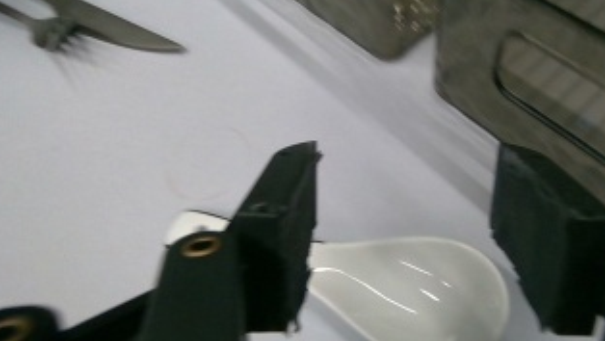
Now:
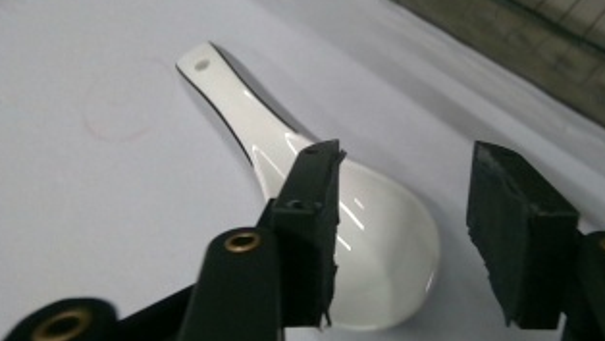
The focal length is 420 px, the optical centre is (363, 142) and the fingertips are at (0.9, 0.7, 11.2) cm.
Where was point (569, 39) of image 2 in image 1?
[595, 157]
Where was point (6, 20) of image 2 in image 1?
[105, 79]
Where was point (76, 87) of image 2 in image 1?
[162, 147]
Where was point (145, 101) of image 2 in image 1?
[224, 167]
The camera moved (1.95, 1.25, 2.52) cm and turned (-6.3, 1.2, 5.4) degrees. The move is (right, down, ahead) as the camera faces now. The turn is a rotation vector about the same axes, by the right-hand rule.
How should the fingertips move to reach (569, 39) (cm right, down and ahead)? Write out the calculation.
Same point in image 1: (595, 157)
Lens distortion: small
Without the rotation = (595, 157) rotated by (6.3, -1.2, -5.4) degrees = (583, 90)
Shift in y = 90 - 39 = 51 px
Pixels from centre = 90 - 142 = -52 px
Depth = (focal length × move down - pixels from centre × move ahead) / shift = (420 × 1.25 - (-52) × 2.52) / 51 = (525 - (-131.04)) / 51 = 656.04 / 51 = 12.9 cm
Right of the camera = (x - centre x) × depth / focal length = (569 - 363) × 12.9 / 420 = 6.3 cm
Down from the camera = (y - centre y) × depth / focal length = (39 - 142) × 12.9 / 420 = -3.2 cm
From the fingertips = (right, down, depth) - fingertips = (6.3, -3.2, 12.9) - (0.9, 0.7, 11.2) = (5.4, -3.9, 1.7) cm
Would closing now pinch that exact spot? no
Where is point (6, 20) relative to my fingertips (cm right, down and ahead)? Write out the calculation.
Same point in image 1: (105, 79)
Lens distortion: small
Without the rotation = (105, 79) rotated by (6.3, -1.2, -5.4) degrees = (80, 56)
Shift in x = 80 - 6 = 74 px
Pixels from centre = 80 - 363 = -283 px
Depth = (focal length × move right - pixels from centre × move ahead) / shift = (420 × 1.95 - (-283) × 2.52) / 74 = (819 - (-713.16)) / 74 = 1532.16 / 74 = 20.7 cm
Right of the camera ≈ -17.8 cm
Down from the camera ≈ -6.1 cm
From the fingertips = (right, down, depth) - fingertips = (-17.8, -6.1, 20.7) - (0.9, 0.7, 11.2) = (-18.7, -6.8, 9.5) cm
Would closing now pinch that exact spot? no
